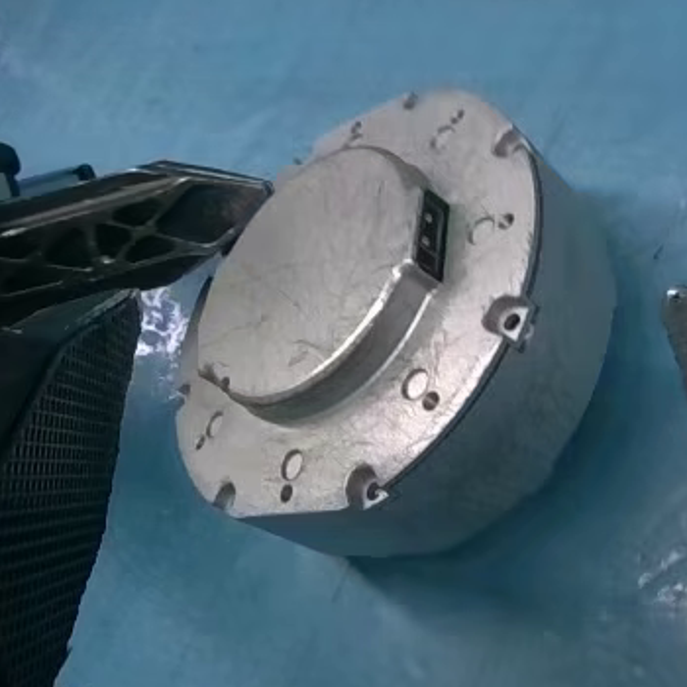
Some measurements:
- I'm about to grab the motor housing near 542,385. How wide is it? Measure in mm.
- Approximately 77 mm.
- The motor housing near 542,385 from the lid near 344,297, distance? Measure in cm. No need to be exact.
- I'd say 4 cm.
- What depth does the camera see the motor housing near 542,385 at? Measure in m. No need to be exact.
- Roughly 0.13 m from the viewpoint.
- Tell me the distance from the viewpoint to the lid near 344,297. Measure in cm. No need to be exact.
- The depth is 14 cm.
